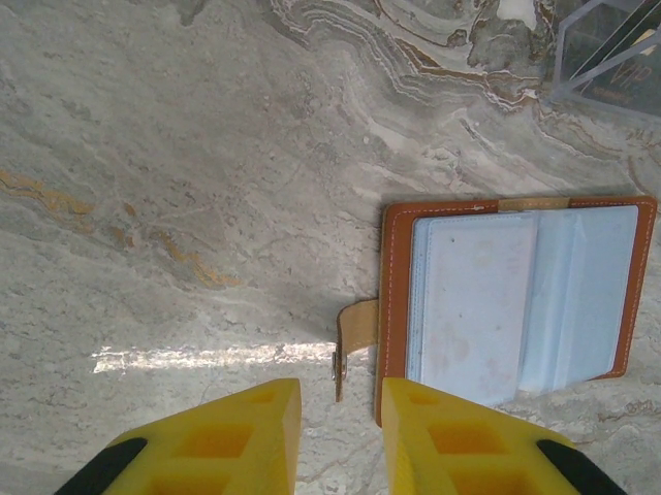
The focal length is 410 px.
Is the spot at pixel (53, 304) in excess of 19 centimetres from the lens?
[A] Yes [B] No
[B] No
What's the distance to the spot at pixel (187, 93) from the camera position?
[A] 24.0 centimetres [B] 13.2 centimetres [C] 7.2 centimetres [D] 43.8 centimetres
[B] 13.2 centimetres
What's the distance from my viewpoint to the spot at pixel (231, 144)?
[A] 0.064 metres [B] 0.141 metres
[B] 0.141 metres
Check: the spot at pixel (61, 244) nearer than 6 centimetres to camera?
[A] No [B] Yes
[A] No
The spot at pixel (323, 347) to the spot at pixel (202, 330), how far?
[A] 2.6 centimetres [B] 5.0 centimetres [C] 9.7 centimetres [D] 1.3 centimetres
[B] 5.0 centimetres
